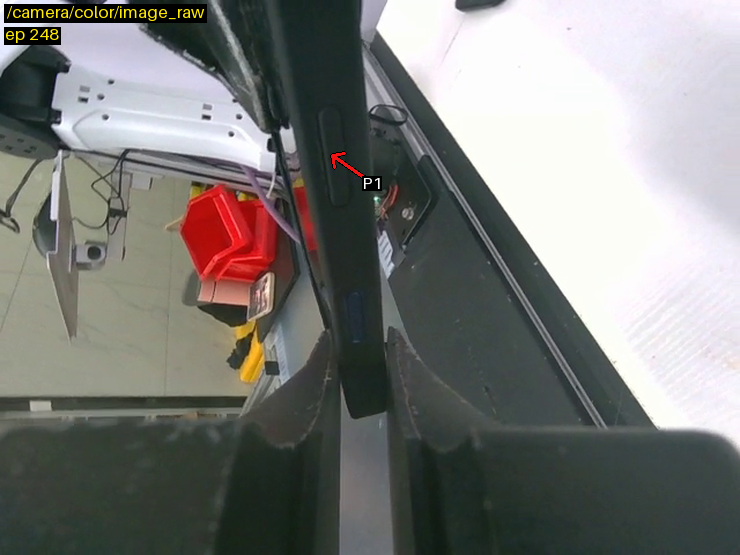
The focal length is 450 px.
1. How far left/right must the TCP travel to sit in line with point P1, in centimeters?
0.5 centimetres to the left
